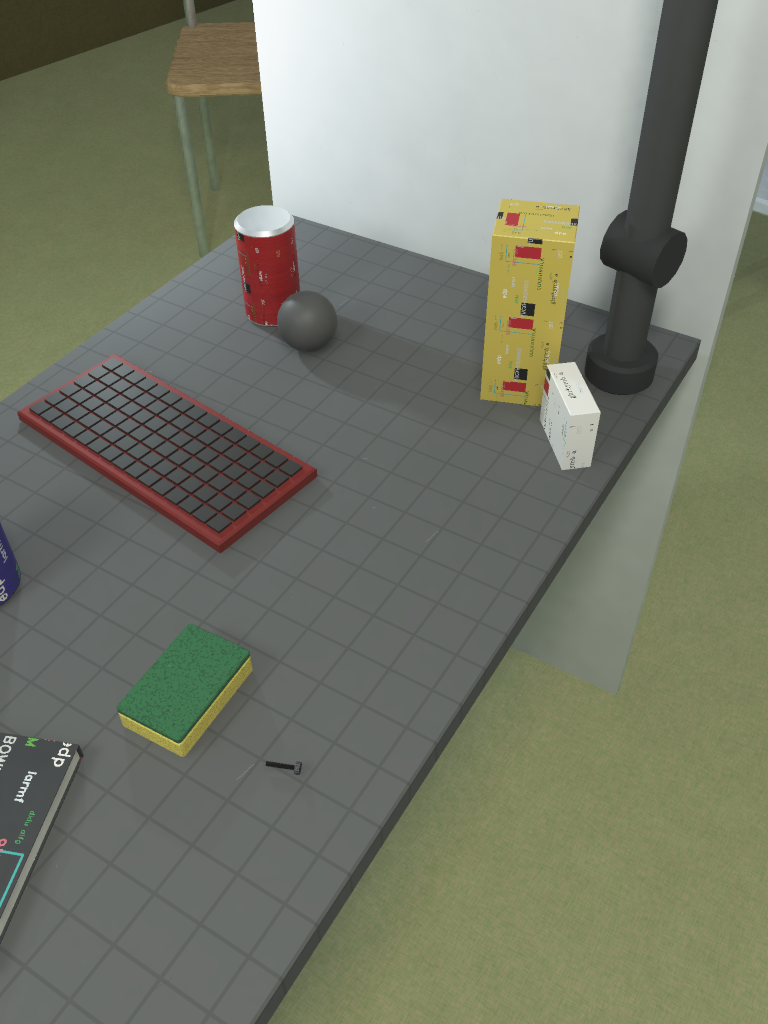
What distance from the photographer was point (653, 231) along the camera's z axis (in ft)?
2.982

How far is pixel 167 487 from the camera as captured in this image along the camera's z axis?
91.6 centimetres

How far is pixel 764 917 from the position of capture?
53.51 inches

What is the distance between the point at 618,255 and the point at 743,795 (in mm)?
937

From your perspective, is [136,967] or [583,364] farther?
[583,364]

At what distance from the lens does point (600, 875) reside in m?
1.405

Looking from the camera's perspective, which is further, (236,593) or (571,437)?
(571,437)

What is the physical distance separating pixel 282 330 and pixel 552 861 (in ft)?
2.861

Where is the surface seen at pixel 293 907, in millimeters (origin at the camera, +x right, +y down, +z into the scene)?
(-61, 265, 651)

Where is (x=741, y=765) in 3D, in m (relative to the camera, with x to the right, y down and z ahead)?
(0.562, 0.399, 1.527)

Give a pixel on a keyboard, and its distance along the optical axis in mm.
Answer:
(169, 450), 953 mm

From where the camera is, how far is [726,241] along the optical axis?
1.034m

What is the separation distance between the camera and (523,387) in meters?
1.006

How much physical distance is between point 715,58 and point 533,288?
0.925 feet

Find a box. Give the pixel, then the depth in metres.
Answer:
(569, 415), 0.904 metres

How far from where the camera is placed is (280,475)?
0.925 meters

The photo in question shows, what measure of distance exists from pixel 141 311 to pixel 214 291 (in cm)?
9.2

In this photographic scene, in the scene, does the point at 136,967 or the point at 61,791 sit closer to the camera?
the point at 136,967

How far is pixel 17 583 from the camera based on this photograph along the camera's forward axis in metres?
0.846
